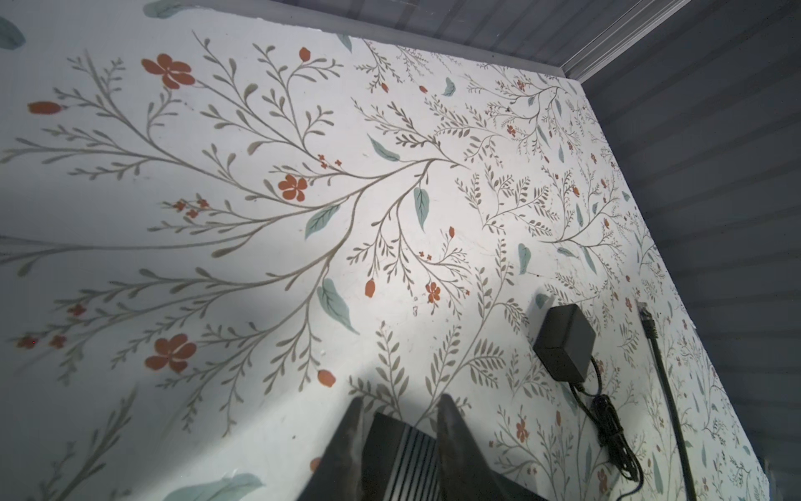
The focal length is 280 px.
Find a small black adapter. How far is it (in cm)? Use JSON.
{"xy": [565, 340], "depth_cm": 21.8}
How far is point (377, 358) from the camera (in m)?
0.157
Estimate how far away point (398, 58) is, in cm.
24.2
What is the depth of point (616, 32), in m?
0.475
